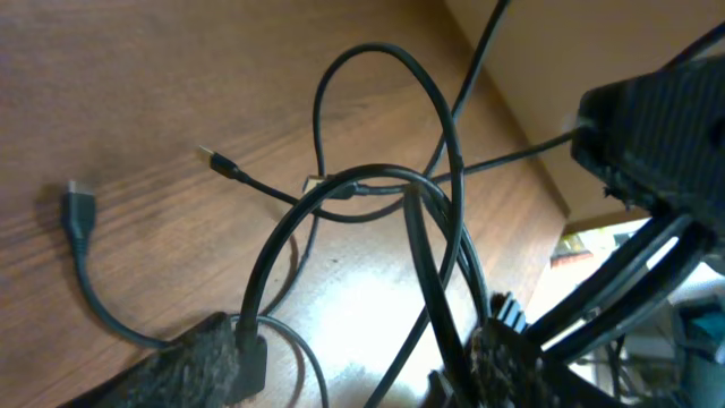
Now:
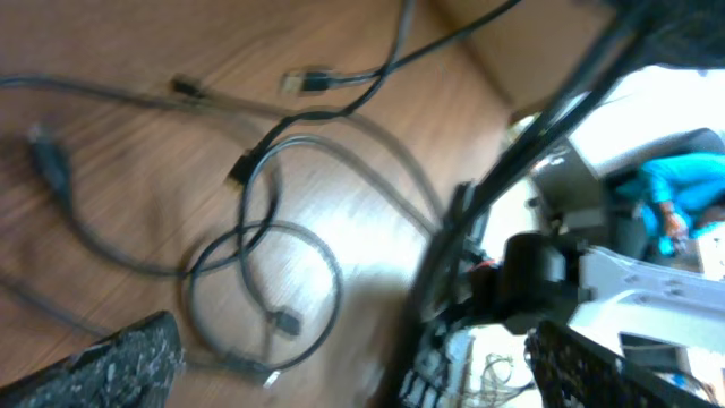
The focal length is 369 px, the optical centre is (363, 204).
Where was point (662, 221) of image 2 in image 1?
out of view
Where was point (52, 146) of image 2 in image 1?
[86, 199]
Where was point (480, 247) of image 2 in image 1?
hidden
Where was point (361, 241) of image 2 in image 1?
[374, 343]
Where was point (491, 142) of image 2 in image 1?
[542, 251]
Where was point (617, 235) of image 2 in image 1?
[694, 377]
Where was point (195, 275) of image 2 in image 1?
hidden
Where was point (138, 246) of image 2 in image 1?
[137, 311]
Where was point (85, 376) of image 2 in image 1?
on the gripper
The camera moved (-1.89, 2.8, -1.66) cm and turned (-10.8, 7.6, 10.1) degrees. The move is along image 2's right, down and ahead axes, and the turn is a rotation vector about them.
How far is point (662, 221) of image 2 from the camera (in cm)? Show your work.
Same point in image 1: out of view, so can't triangulate
Estimated depth ~ 208.6 cm
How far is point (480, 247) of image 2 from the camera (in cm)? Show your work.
Same point in image 1: hidden, so can't triangulate
Estimated depth ~ 48.5 cm
